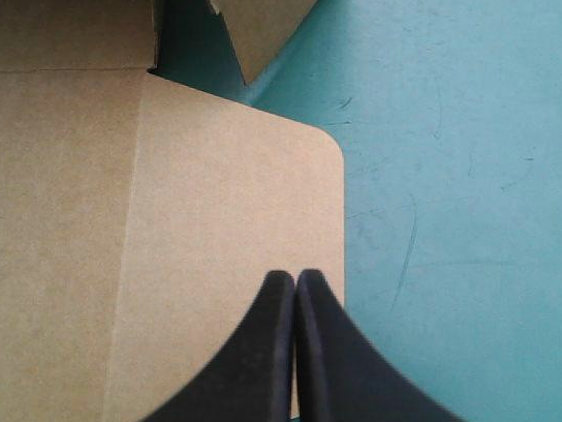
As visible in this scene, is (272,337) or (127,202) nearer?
(272,337)

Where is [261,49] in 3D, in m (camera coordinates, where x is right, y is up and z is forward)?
(-0.009, 0.072, 0.223)

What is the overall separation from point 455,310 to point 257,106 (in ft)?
0.419

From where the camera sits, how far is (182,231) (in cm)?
22.8

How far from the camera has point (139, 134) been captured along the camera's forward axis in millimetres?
240

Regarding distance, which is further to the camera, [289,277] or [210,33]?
[210,33]

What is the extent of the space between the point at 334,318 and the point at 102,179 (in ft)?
0.554

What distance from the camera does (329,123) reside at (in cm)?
24.1

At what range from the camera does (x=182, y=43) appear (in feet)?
0.842

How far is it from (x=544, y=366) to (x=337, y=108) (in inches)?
5.51

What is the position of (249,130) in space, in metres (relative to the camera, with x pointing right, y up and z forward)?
(-0.015, 0.038, 0.240)

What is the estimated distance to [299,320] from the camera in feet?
0.330

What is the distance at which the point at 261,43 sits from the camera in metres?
0.217

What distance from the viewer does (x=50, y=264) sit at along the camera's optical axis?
22.4 cm

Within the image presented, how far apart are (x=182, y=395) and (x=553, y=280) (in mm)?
193

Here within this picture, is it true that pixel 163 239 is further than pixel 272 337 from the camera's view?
Yes

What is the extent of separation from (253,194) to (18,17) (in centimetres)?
15.2

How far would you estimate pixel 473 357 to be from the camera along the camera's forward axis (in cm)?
21.2

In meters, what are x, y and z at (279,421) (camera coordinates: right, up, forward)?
(0.000, -0.026, 0.066)

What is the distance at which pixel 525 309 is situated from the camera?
0.707ft

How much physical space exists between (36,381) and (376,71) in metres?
0.201
